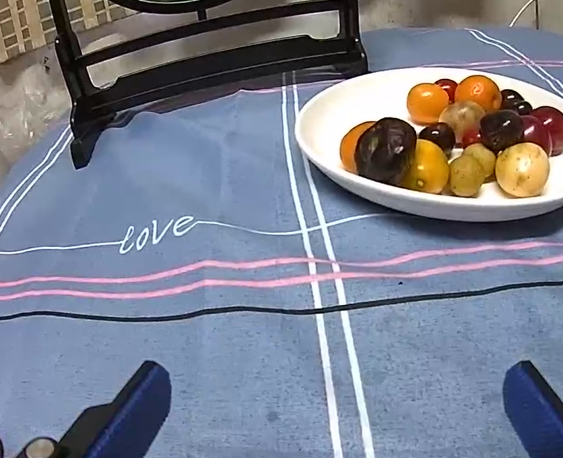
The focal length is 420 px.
- the desk at (x=201, y=391) / the spot at (x=295, y=284) distance (millimetres): 79
- the desk at (x=201, y=391) depth from viewpoint (millimetres): 189
- camera depth of the spot at (x=171, y=77) (millimetres): 467
- farther object (the spot at (x=295, y=284) | the spot at (x=147, y=94)): spot at (x=147, y=94)
